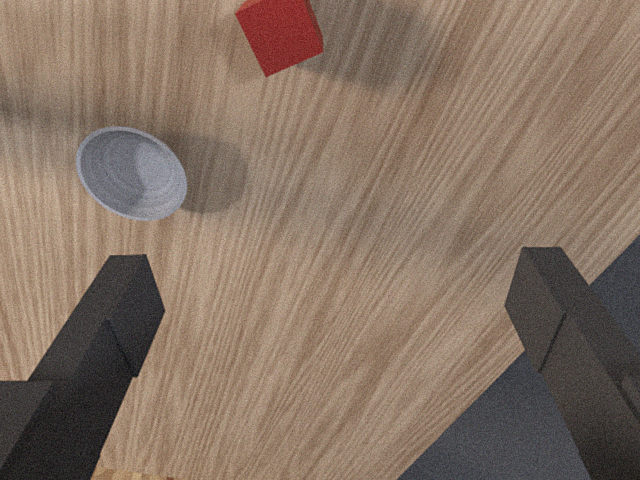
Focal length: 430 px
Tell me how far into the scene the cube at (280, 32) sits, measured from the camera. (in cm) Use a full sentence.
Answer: The cube at (280, 32) appears at a camera distance of 24.7 centimetres.
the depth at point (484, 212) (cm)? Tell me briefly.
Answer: The camera sees point (484, 212) at a depth of 37.0 centimetres.
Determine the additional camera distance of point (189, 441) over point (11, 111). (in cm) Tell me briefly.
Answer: The extra depth of point (189, 441) over point (11, 111) is 29.9 centimetres.
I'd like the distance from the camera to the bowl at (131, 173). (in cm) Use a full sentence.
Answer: The z-distance from the camera to the bowl at (131, 173) is 34.2 centimetres.
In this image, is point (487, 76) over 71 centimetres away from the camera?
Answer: no
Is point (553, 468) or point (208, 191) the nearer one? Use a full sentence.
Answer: When point (553, 468) and point (208, 191) are compared by distance to the camera, the closer is point (208, 191).
